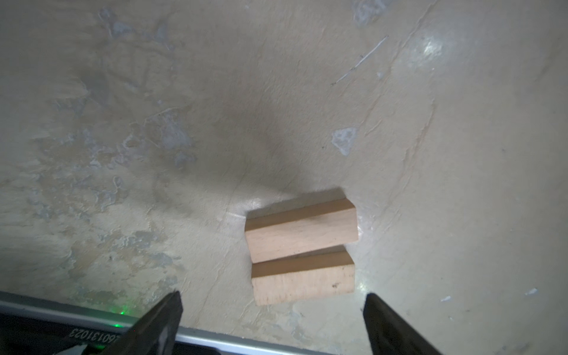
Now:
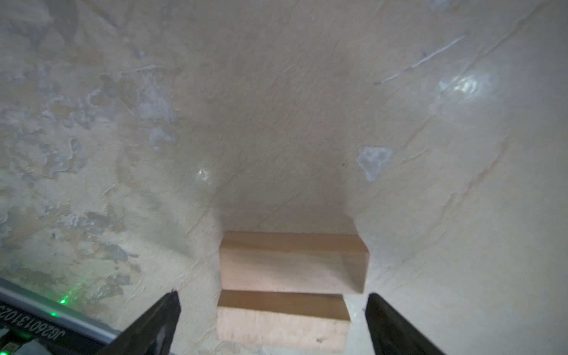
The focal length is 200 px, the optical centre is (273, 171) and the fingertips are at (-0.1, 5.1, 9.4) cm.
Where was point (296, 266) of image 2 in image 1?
[304, 231]
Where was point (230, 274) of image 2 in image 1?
[256, 250]
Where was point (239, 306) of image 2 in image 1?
[268, 273]
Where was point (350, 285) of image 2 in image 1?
[348, 235]
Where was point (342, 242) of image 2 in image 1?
[334, 205]
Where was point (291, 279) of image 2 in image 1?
[302, 242]
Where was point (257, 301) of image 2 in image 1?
[281, 266]
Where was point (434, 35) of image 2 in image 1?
[364, 42]
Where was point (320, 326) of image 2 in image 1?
[332, 274]
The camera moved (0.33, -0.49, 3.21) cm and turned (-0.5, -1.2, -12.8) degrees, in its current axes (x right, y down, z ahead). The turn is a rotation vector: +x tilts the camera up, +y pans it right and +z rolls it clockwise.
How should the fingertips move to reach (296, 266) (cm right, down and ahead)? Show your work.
Same point in image 1: (304, 231)
Lens distortion: small
Without the rotation = (304, 231) rotated by (0.5, 1.2, 12.8) degrees = (294, 235)
Shift in y = 235 - 266 = -31 px
Pixels from centre = 235 - 171 = 64 px
Depth = (focal length × move down - pixels from centre × move ahead) / shift = (200 × (-0.49) - 64 × 3.21) / (-31) = (-98 - 205.44) / (-31) = -303.44 / (-31) = 9.8 cm
Right of the camera ≈ 1.2 cm
Down from the camera ≈ 4.4 cm
From the fingertips = (right, down, depth) - fingertips = (1.2, 4.4, 9.8) - (-0.1, 5.1, 9.4) = (1.3, -0.7, 0.4) cm
Would closing now pinch that exact spot? maybe
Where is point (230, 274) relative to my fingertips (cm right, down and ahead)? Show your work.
Same point in image 1: (256, 250)
Lens distortion: small
Without the rotation = (256, 250) rotated by (0.5, 1.2, 12.8) degrees = (243, 243)
Shift in y = 243 - 274 = -31 px
Pixels from centre = 243 - 171 = 72 px
Depth = (focal length × move down - pixels from centre × move ahead) / shift = (200 × (-0.49) - 72 × 3.21) / (-31) = (-98 - 231.12) / (-31) = -329.12 / (-31) = 10.6 cm
Right of the camera ≈ -2.3 cm
Down from the camera ≈ 5.2 cm
From the fingertips = (right, down, depth) - fingertips = (-2.3, 5.2, 10.6) - (-0.1, 5.1, 9.4) = (-2.2, 0.1, 1.2) cm
Would closing now pinch that exact spot? maybe
